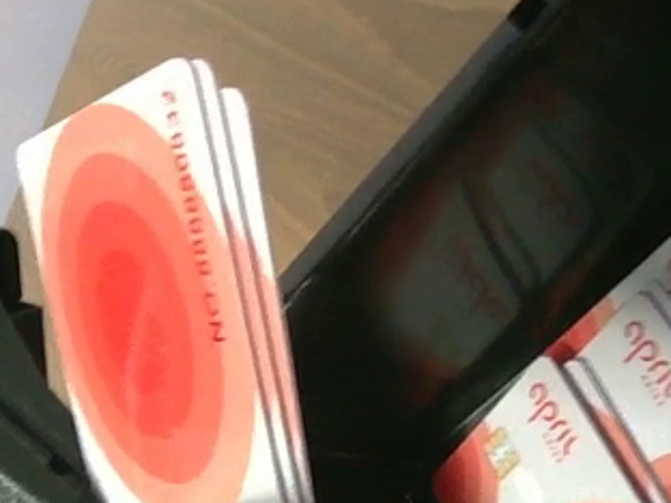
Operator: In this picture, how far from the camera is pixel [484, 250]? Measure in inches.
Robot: 7.4 in
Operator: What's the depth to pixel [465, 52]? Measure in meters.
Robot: 0.283 m
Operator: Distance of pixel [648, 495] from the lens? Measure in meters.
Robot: 0.178 m
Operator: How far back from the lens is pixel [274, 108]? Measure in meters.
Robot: 0.372 m
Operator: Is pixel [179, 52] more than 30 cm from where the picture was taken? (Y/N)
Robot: Y
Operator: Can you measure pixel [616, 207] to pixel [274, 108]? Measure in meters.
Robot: 0.210 m
